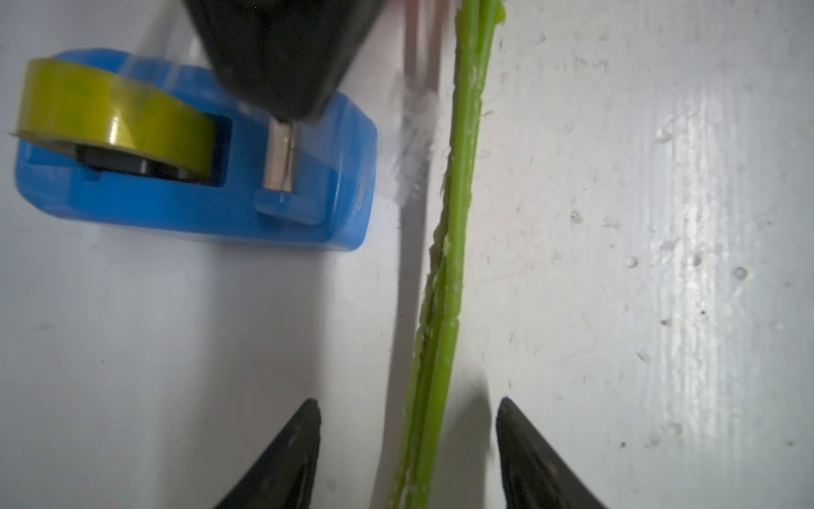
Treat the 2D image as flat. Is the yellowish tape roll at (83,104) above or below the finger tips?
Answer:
above
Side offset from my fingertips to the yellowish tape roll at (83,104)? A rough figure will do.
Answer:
left by 9 cm
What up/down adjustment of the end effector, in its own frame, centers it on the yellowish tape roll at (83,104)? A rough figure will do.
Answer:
up by 9 cm
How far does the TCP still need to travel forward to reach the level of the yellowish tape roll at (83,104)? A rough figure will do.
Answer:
approximately 2 cm
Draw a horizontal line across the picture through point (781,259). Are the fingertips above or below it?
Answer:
below
